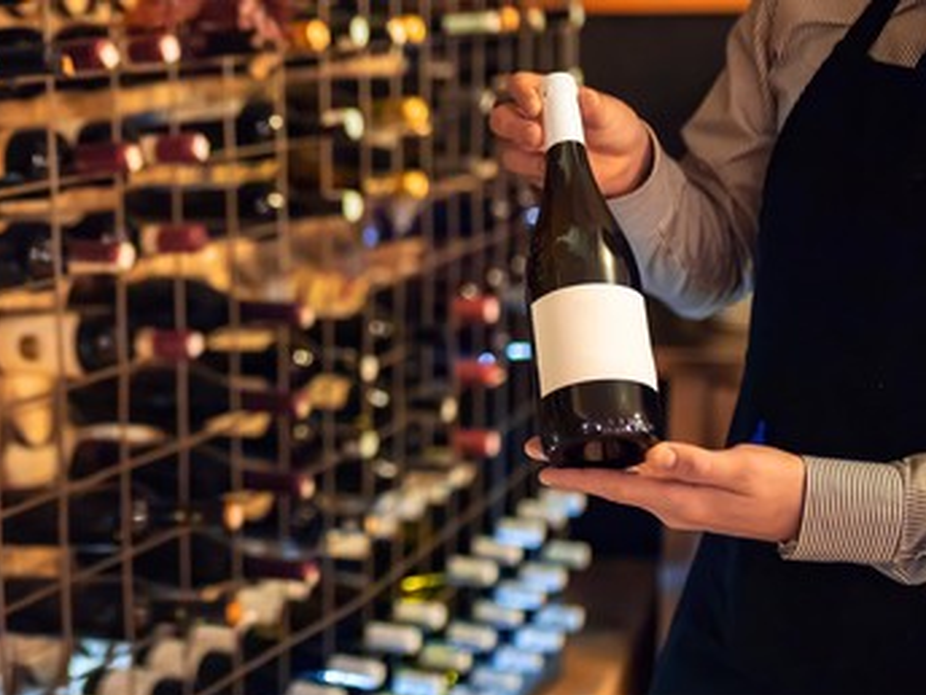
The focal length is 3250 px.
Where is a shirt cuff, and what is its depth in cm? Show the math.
Pixel: (849, 513)
Edge pixels: (787, 558), (900, 472)
Apparent size = √((900 − 787)² + (558 − 472)²) = 142 px
True size ≈ 11.0 cm
Depth = focal length × true size ÷ apparent size = 3250 × 11.0 ÷ 142 = 251.8 cm
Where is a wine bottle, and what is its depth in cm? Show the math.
Pixel: (598, 289)
Edge pixels: (555, 74), (607, 464)
Apparent size = √((607 − 555)² + (464 − 74)²) = 393 px
True size ≈ 28.6 cm
Depth = focal length × true size ÷ apparent size = 3250 × 28.6 ÷ 393 = 236.5 cm
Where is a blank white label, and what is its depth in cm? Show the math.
Pixel: (593, 338)
Edge pixels: (537, 335), (650, 338)
Apparent size = √((650 − 537)² + (338 − 335)²) = 113 px
True size ≈ 8.1 cm
Depth = focal length × true size ÷ apparent size = 3250 × 8.1 ÷ 113 = 233.0 cm
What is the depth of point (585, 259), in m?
2.584
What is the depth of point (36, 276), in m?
2.874
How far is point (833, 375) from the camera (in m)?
2.764
